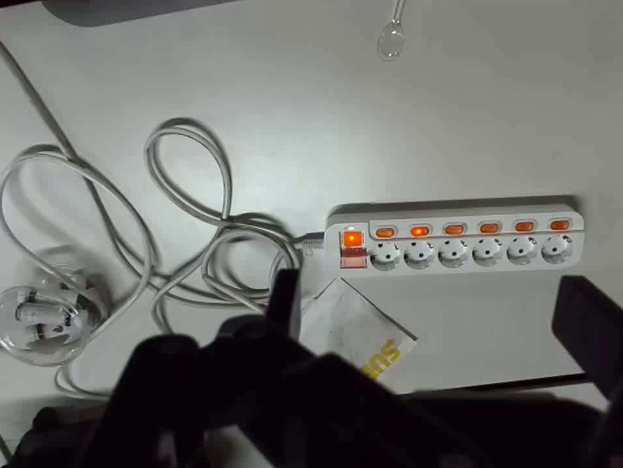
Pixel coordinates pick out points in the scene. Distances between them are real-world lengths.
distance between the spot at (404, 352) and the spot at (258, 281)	23.3 centimeters.
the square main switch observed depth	58.4 centimeters.
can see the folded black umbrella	NO.
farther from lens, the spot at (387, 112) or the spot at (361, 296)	The spot at (361, 296).
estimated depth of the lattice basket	Not found.
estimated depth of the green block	No green block visible.
